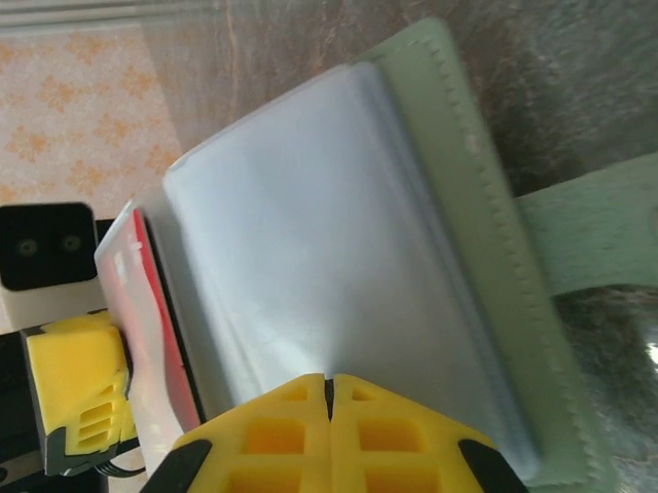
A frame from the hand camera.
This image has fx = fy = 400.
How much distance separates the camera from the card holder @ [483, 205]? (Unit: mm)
about 91 mm
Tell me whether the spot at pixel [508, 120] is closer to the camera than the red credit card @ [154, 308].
yep
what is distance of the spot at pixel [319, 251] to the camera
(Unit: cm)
about 9.6 cm
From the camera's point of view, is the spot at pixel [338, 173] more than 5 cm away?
yep
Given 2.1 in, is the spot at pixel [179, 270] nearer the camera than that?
nope
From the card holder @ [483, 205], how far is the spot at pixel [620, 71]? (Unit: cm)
about 3.5 cm
